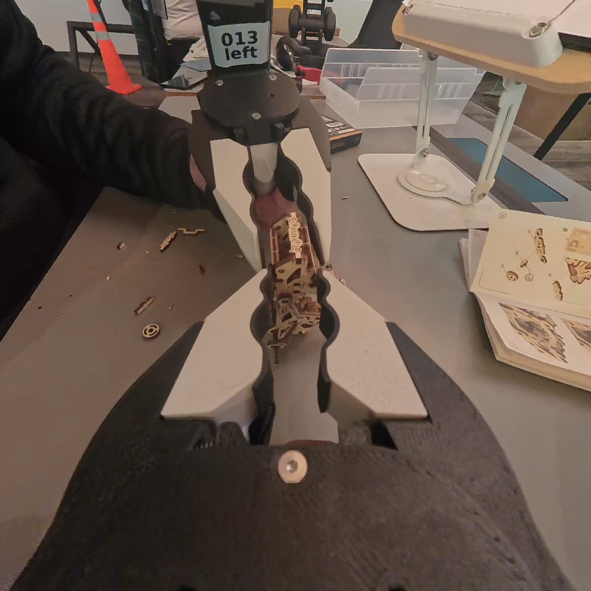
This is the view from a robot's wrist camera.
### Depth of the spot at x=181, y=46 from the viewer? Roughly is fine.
166 centimetres or so.

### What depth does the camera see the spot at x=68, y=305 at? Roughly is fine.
I'd say 22 centimetres.

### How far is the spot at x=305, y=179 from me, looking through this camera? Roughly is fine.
17 centimetres, roughly.

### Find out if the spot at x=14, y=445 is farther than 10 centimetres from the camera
yes

